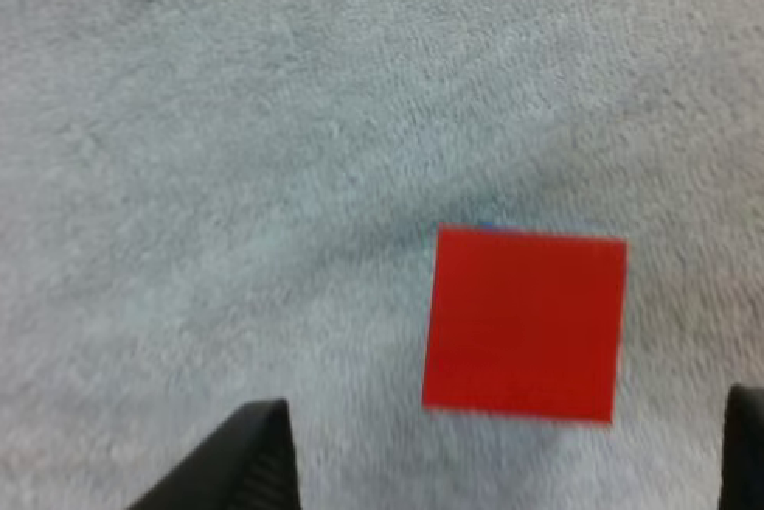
1. What's the grasp width for the red cube?
4.0 cm
